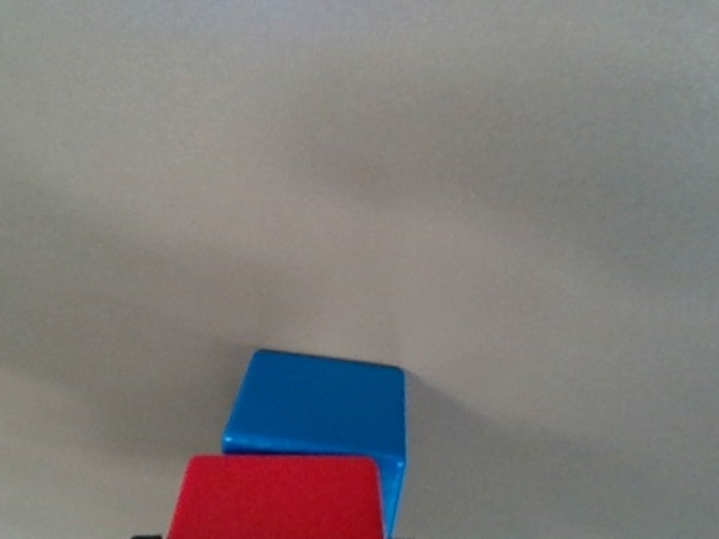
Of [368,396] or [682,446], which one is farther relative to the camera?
[682,446]

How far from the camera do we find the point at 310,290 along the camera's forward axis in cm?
21.0

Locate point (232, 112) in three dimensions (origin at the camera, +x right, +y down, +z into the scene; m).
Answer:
(-0.035, -0.043, 0.192)

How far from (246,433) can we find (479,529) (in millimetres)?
109

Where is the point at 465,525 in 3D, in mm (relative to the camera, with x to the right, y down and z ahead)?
(38, 93, 243)

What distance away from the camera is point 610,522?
239mm

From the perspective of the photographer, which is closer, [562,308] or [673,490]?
[562,308]

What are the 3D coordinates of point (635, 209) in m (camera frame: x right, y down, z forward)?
(0.077, -0.016, 0.197)

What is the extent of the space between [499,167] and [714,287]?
0.074m

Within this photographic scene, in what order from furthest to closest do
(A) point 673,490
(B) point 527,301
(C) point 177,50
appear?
(A) point 673,490
(B) point 527,301
(C) point 177,50

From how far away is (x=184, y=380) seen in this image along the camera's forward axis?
0.739ft

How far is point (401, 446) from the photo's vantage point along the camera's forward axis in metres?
0.184

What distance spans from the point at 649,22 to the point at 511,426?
12.5 centimetres

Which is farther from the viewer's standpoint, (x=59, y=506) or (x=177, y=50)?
(x=59, y=506)

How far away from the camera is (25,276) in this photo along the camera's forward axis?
214 mm

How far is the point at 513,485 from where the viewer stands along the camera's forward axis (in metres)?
0.235

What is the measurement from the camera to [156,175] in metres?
0.199

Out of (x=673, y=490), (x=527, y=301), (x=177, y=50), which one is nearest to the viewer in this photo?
(x=177, y=50)

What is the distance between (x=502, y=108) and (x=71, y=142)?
0.122 metres

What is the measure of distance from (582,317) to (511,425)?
0.143 feet

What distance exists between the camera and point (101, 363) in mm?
225

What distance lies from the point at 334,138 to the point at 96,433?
0.444 ft

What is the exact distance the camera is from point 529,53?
18.3cm
